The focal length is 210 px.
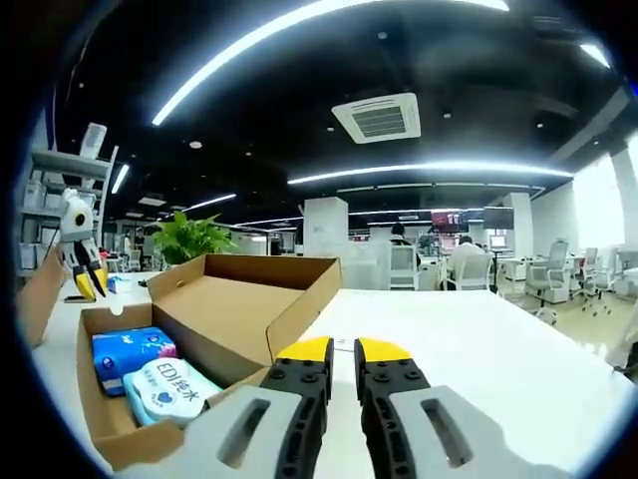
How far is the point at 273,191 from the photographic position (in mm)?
4659

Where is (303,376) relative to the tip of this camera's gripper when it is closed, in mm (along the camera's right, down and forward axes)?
(-24, -4, -59)

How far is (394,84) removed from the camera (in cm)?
167.0

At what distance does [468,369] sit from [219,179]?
4.769 metres

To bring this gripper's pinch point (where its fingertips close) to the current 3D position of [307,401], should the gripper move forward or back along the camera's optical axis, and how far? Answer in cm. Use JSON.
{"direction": "back", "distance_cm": 7.2}

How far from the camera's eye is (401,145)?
284.2cm

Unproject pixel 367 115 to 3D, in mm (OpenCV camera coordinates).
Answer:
(368, -1506, 2110)

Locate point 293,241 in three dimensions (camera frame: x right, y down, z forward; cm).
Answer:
(-100.6, -4.3, 493.2)

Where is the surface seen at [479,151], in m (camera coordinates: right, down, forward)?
(2.358, -1.516, 2.592)

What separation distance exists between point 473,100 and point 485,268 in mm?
2008

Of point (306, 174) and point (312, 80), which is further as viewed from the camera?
point (306, 174)

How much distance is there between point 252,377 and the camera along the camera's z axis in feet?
0.377

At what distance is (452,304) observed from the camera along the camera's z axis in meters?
0.581

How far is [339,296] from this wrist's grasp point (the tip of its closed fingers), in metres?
0.691

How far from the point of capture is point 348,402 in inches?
7.63

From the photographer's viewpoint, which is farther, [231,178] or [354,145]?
[231,178]

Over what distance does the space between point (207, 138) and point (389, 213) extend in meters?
4.197

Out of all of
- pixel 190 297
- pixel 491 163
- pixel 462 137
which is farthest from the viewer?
pixel 491 163

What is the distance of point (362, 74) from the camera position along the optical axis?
158.3 cm

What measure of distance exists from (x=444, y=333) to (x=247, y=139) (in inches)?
129.23

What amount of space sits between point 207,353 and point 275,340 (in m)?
0.105

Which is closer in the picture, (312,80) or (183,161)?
(312,80)

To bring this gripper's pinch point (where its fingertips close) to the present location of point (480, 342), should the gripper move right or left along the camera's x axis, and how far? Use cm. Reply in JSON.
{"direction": "right", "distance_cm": 26.4}

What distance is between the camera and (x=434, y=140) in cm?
258.1

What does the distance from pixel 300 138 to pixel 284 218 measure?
2463mm

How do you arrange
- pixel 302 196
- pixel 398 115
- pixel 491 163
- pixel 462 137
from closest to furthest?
pixel 398 115, pixel 462 137, pixel 491 163, pixel 302 196

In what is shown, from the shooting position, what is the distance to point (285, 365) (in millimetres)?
76
